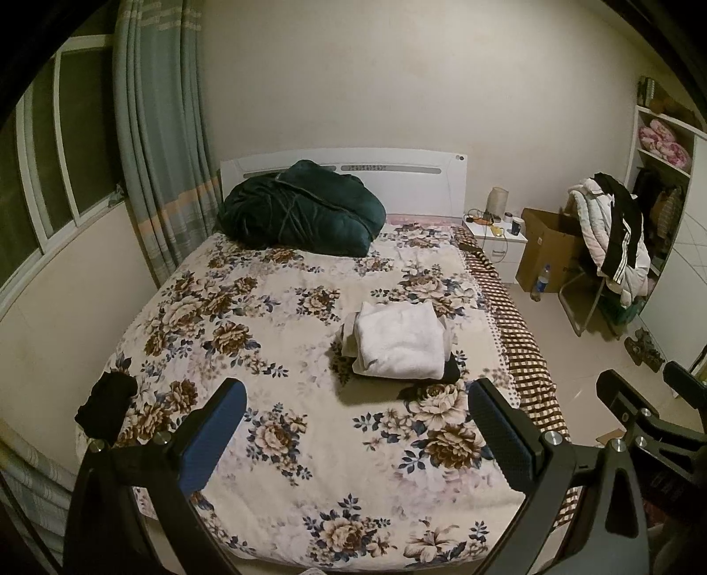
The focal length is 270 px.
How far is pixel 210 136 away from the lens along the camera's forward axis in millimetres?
1601

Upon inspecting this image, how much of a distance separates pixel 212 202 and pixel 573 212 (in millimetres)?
2843

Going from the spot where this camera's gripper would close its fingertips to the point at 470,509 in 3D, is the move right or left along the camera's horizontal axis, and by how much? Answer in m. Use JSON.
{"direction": "right", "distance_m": 0.271}

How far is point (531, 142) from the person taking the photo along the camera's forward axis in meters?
1.52

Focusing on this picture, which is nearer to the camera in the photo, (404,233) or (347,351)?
(347,351)

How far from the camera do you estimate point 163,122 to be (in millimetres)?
1028

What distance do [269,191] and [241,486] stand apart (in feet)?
4.54

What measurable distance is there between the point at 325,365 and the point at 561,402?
1.40 metres

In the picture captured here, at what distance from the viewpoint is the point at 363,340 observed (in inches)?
26.43

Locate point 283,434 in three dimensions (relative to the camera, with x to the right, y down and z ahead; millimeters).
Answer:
(-203, 357, 650)

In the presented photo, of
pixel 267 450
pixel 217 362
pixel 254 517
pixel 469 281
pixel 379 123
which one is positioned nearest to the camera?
pixel 254 517

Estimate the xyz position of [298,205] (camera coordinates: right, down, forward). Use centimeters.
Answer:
(-32.5, -50.9, 136.0)

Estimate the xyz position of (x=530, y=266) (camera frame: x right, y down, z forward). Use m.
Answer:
(1.365, -0.274, 1.853)

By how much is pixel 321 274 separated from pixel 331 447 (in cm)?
78.6

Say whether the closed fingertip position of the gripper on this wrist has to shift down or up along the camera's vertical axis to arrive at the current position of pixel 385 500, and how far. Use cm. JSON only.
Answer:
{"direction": "down", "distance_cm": 44.6}

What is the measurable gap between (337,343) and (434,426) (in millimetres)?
421

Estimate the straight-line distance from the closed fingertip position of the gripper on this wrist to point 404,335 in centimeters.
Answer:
58.6

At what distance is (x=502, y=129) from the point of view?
1504 mm

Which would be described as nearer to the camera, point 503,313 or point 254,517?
point 254,517

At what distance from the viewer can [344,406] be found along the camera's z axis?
72.2 centimetres

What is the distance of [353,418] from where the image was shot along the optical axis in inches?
27.25

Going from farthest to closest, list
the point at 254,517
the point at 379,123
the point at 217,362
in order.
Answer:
the point at 379,123, the point at 217,362, the point at 254,517

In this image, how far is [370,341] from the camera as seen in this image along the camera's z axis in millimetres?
671

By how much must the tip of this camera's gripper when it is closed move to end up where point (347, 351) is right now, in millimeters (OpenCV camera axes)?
(-33, 109, 634)

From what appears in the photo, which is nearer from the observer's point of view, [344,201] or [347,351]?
[347,351]

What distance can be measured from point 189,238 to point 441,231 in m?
1.67

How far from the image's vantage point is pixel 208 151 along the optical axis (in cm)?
159.4
